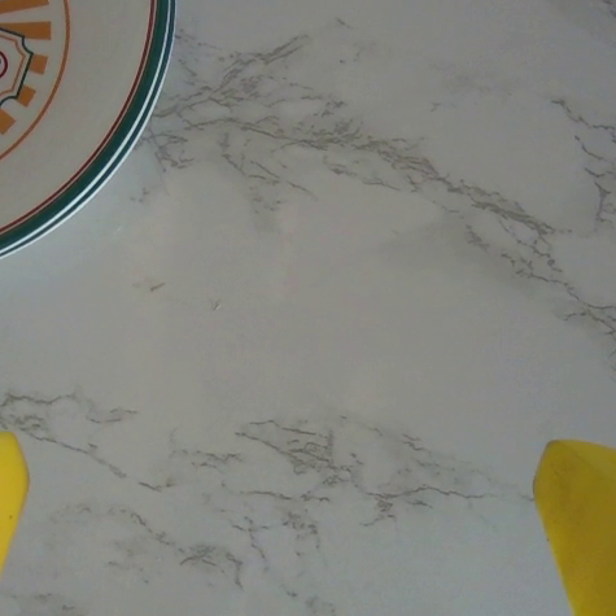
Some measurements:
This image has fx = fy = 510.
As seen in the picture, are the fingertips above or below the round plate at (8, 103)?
below
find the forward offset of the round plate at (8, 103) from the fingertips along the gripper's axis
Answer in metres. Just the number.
0.133
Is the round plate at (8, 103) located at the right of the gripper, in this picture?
no
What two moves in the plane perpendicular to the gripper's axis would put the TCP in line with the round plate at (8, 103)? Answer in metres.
0.104 left, 0.046 up
